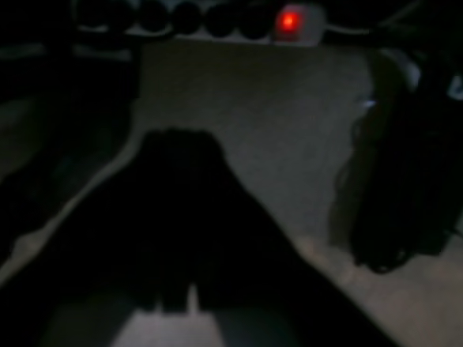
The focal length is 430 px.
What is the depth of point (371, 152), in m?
0.649
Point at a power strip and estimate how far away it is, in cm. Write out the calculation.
Position in the image: (215, 19)
Edge pixels: (72, 13), (326, 24)
Span in pixels = √((326 - 72)² + (24 - 13)²) = 254 px
True span ≈ 32.0 cm
Depth = focal length · true span / span in pixels = 430 · 32.0 / 254 = 54.2 cm
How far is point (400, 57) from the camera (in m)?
0.547
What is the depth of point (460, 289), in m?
0.727
